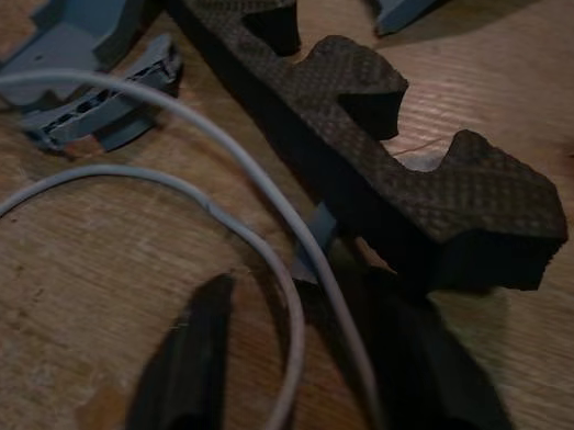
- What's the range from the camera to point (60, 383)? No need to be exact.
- Point (60, 383) appears at a camera distance of 103 millimeters.
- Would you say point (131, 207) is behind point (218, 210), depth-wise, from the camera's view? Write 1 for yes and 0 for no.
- 1
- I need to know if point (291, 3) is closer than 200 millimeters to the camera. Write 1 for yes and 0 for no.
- 1
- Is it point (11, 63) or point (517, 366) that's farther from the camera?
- Ranking point (11, 63) and point (517, 366) by depth, the farther comes out as point (11, 63).
